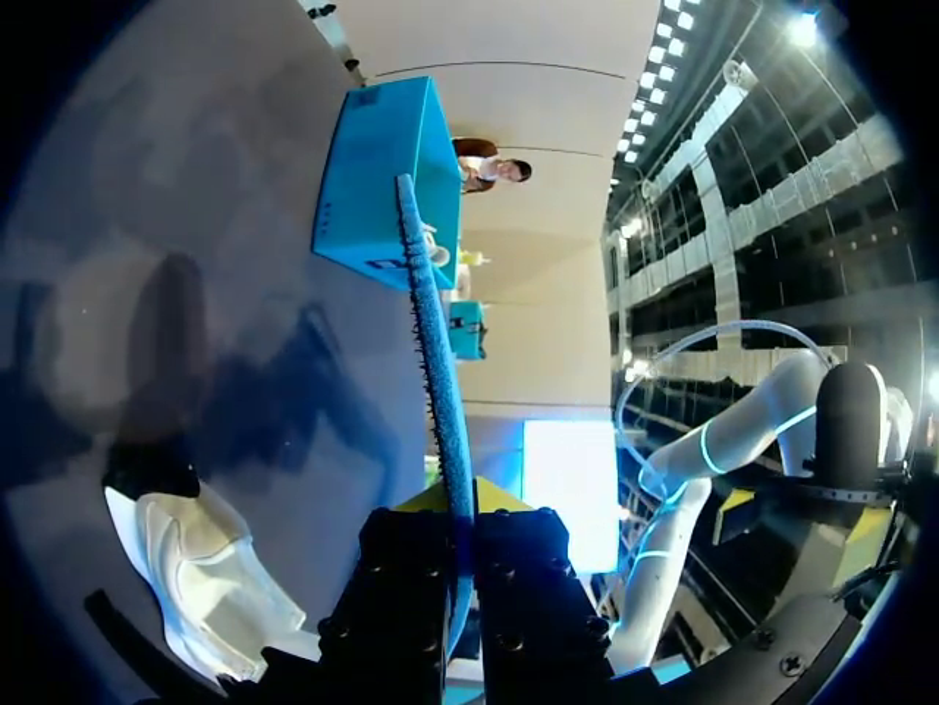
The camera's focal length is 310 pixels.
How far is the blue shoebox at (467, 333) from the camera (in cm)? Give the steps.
Actual span ≈ 32.9 cm
Edges: (467, 301), (467, 359)
Apparent span = 359 − 301 = 58 px
Distance from the camera = focal length × actual span / apparent span = 310 × 32.9 / 58 = 175.8 cm
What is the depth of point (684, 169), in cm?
379.2
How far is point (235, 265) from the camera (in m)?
0.23
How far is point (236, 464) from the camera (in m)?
0.24
